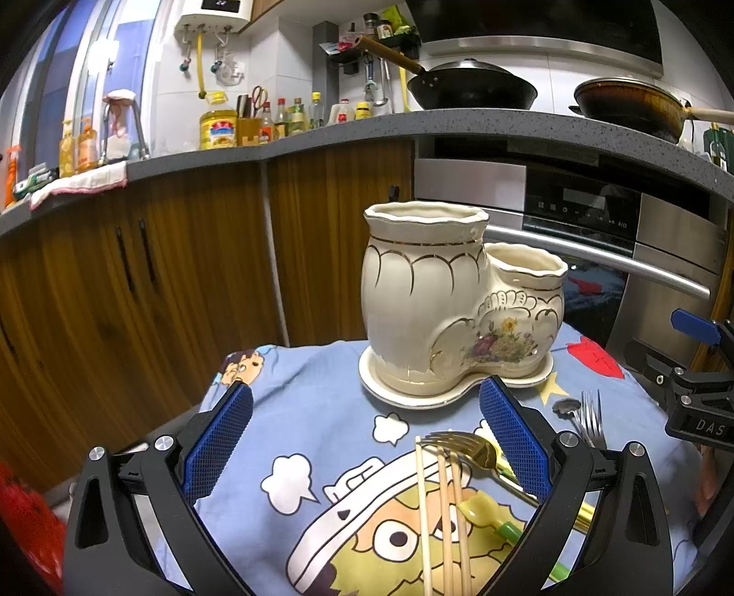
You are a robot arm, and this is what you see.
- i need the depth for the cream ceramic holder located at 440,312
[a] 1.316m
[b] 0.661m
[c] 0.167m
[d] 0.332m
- [c] 0.167m
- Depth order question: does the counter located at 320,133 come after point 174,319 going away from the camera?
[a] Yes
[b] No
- [b] No
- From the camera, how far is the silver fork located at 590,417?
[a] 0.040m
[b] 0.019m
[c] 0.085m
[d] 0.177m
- [d] 0.177m
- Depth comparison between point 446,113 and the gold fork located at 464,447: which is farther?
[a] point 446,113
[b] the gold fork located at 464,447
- [a] point 446,113
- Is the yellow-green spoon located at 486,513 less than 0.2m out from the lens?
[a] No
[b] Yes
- [b] Yes
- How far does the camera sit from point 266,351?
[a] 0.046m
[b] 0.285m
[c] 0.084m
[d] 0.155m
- [b] 0.285m
